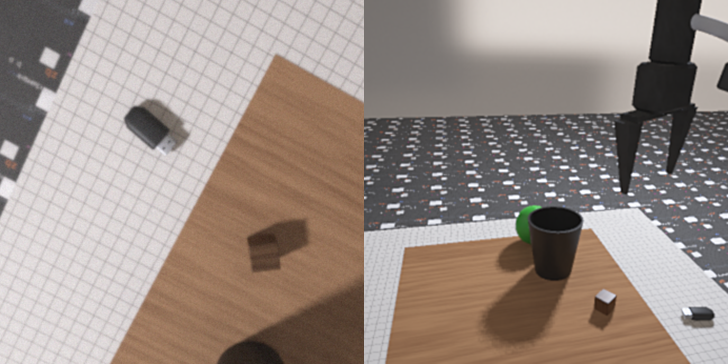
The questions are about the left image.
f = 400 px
1. Does the spot at (88, 27) sit beyond the 610 mm mark from the camera? (Y/N)
N.
2. Estimate, in the real 3D scene, the distance from the block at (263, 252) to the plug at (149, 130).
120 mm.
3. Could you tell me how far apart the spot at (271, 224) and the spot at (138, 331) really are?
140 mm.
4. What is the distance between the camera and the block at (263, 252)?
286 mm.
5. camera to the spot at (19, 55) distance pls
1037 mm.
6. Q: distance between the spot at (214, 147) and the spot at (19, 55)?
902 mm.
7. Distance from camera to the spot at (138, 331): does it exceed 440 mm? (Y/N)
N.
